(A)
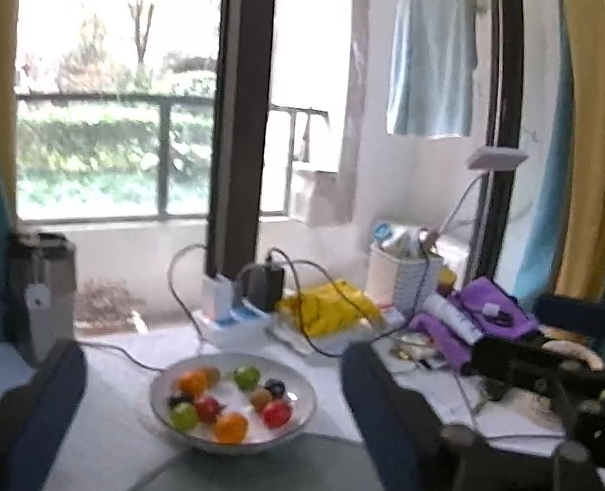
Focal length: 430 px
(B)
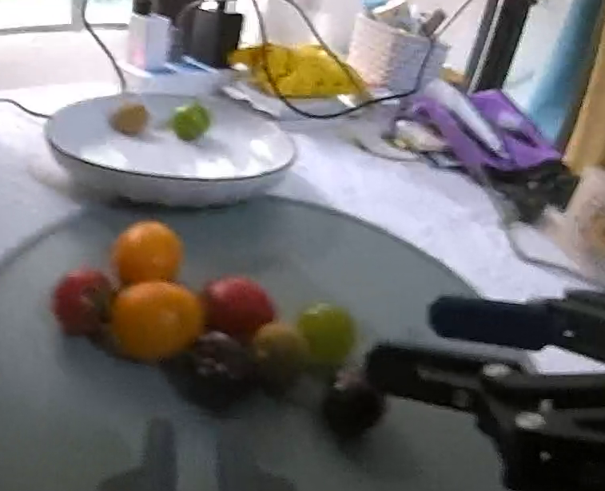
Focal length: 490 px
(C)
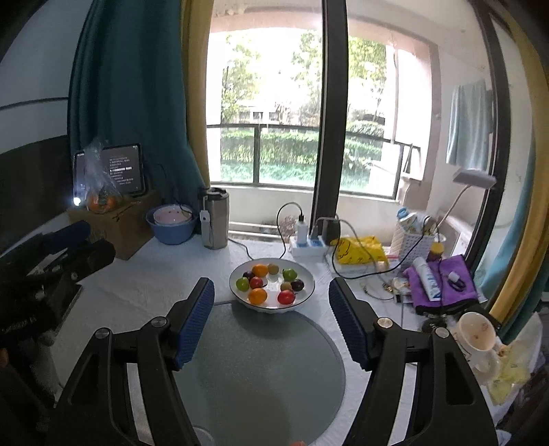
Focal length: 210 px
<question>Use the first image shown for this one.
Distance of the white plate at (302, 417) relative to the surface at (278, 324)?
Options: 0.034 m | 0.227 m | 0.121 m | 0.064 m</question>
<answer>0.227 m</answer>
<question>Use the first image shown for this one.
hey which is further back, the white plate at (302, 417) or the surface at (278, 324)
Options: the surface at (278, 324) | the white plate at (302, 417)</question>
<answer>the surface at (278, 324)</answer>
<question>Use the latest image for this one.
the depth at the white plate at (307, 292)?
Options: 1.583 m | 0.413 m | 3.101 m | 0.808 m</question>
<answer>0.413 m</answer>
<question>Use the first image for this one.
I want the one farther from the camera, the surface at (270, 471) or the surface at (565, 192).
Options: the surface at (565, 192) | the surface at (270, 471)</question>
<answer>the surface at (565, 192)</answer>
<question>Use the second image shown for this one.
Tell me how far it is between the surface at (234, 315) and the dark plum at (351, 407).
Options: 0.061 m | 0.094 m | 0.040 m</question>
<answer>0.061 m</answer>
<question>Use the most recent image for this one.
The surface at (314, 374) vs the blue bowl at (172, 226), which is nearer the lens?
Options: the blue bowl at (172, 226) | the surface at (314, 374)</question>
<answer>the surface at (314, 374)</answer>
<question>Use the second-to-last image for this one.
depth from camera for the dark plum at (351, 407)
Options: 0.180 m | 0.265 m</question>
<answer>0.180 m</answer>
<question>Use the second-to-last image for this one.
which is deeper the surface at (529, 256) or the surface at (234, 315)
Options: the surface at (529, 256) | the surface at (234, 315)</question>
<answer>the surface at (529, 256)</answer>
